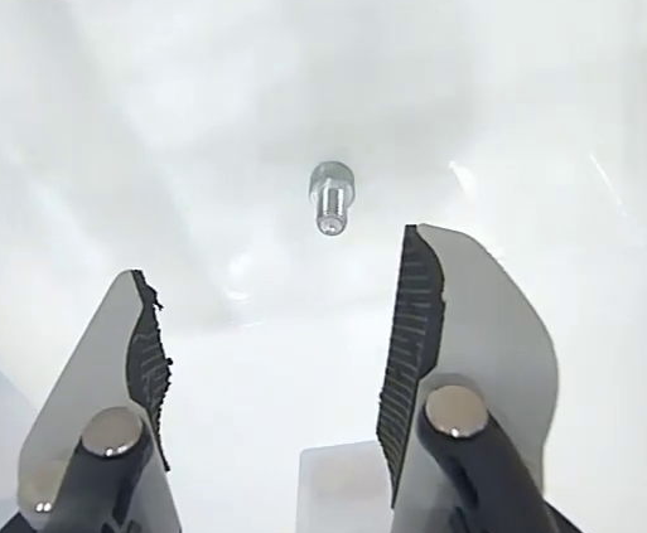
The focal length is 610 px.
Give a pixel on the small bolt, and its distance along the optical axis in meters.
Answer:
(328, 199), 0.163 meters

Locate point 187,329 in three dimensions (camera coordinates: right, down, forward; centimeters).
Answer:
(-5.1, 2.3, 21.3)

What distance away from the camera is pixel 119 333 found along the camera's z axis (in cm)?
10.8

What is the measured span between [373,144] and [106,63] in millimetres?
70

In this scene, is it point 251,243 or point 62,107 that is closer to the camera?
point 62,107

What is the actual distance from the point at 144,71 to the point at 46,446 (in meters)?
0.097

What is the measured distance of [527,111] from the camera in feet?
0.507

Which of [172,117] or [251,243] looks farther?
[251,243]

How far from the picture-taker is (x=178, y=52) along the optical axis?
0.146 meters

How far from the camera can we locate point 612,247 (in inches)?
7.24

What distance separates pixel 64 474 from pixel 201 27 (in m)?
0.104

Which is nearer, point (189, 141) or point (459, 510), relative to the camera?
point (459, 510)

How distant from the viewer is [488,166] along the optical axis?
0.543 ft

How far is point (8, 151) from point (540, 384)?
0.494 feet

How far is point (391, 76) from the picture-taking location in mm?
149

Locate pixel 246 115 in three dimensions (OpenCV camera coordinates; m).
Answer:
(-0.022, -0.039, 0.157)

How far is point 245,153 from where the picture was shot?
164 mm

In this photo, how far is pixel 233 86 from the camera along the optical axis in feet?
0.497
